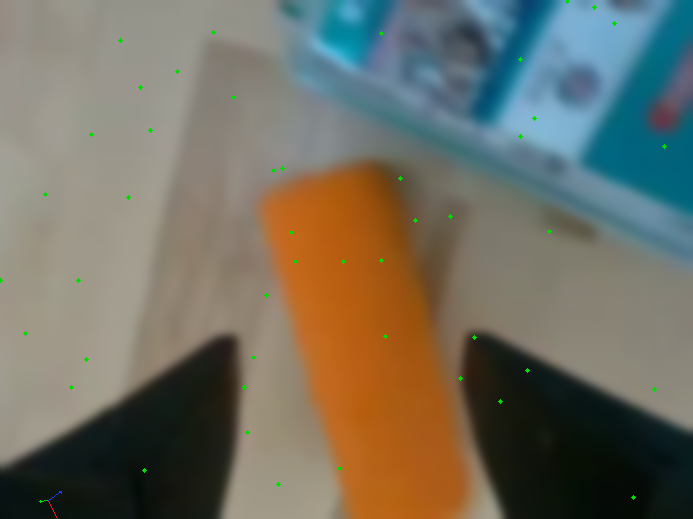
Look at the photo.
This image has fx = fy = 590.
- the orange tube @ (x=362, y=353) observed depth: 16.3 cm.
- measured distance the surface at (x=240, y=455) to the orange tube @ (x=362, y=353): 8.8 cm.
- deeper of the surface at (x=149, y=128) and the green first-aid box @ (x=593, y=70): The surface at (x=149, y=128).
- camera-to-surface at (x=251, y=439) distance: 21.9 cm.
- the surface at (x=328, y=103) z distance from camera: 19.0 cm.
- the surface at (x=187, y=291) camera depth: 21.5 cm.
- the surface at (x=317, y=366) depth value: 16.8 cm.
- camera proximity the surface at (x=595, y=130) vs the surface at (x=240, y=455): The surface at (x=595, y=130).
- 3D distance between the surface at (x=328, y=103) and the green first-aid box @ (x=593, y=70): 8.7 cm.
